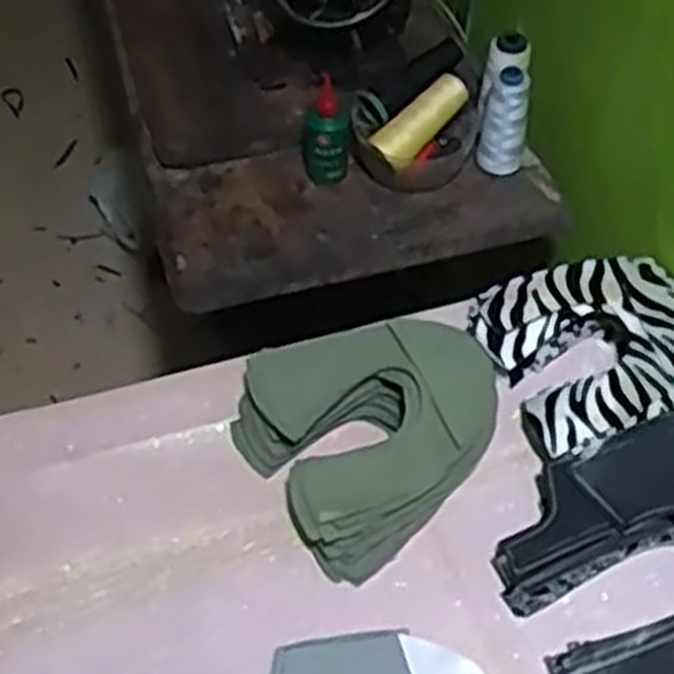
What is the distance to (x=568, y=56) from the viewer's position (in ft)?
3.324

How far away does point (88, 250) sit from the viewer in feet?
6.493

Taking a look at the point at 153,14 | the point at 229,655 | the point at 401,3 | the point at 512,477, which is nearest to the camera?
the point at 229,655

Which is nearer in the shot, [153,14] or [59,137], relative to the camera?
[153,14]

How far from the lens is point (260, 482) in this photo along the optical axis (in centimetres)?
77.2

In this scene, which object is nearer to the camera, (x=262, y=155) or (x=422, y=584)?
(x=422, y=584)

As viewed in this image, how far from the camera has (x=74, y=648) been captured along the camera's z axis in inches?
27.39

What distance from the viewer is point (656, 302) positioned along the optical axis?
791 millimetres

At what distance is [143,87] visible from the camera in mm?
1098

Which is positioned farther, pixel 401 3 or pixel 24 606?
pixel 401 3

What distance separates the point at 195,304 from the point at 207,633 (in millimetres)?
321

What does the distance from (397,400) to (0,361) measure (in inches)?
49.19

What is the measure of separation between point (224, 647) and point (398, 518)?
0.475ft

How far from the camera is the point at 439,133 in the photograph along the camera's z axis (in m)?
0.985

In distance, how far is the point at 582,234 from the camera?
1.008 metres

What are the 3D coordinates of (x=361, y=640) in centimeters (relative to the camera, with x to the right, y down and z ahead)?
(1.7, 20.3, 69.1)

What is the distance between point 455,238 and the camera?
0.944 meters

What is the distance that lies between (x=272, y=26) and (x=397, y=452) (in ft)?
1.950

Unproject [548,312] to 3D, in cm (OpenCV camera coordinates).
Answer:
(17.2, -2.0, 79.9)

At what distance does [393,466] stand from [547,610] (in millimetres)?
145

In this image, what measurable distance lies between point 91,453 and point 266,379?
146 mm

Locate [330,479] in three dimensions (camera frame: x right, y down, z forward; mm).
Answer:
(-4, 101, 726)

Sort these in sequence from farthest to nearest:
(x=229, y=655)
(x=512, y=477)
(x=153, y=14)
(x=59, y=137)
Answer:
(x=59, y=137)
(x=153, y=14)
(x=512, y=477)
(x=229, y=655)
